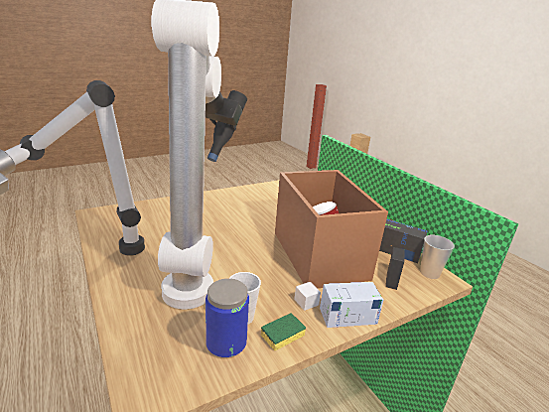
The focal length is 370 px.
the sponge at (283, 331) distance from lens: 0.824 metres
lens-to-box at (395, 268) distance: 0.997 metres
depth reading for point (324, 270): 0.982 metres
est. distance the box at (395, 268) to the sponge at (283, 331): 0.368 metres
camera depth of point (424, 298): 0.999 metres
